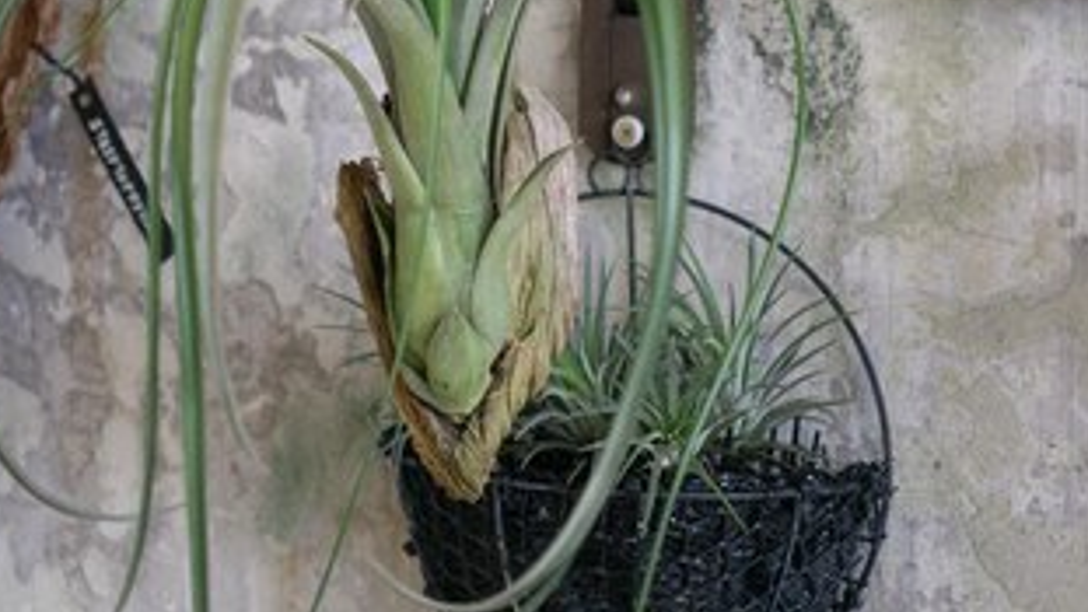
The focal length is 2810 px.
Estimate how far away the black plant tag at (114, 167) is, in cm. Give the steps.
Edge pixels: (71, 73), (167, 260)
Actual size ≈ 18.4 cm
Size in the image = sqrt((167 - 71)^2 + (260 - 73)^2) = 210 px
Depth = focal length * actual size / size in the image = 2810 * 18.4 / 210 = 246.2 cm
